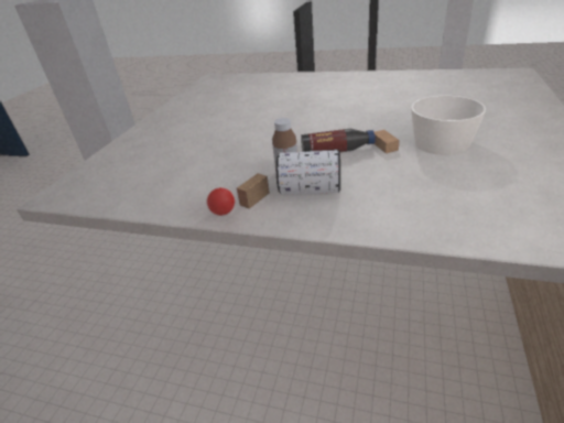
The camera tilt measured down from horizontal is 36 deg.
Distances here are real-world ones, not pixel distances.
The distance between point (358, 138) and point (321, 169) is 7.3 inches.
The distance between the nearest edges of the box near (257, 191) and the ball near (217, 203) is 0.3 inches.
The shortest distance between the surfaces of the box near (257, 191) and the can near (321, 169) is 0.8 inches.
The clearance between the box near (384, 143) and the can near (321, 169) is 5.3 inches.
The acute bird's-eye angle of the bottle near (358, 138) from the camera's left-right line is 5 deg.
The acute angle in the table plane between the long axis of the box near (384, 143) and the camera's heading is 14 deg.
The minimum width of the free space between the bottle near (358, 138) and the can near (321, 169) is 3.0 inches.
